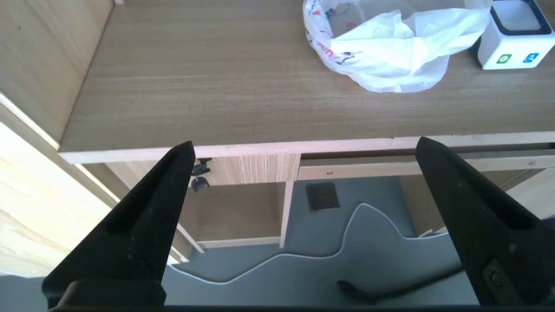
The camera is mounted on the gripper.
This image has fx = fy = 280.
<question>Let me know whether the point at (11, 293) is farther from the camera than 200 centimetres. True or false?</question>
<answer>false</answer>
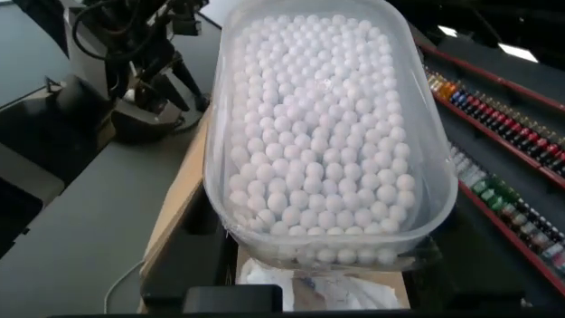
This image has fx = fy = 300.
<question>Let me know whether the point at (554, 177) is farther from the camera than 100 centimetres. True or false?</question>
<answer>true</answer>
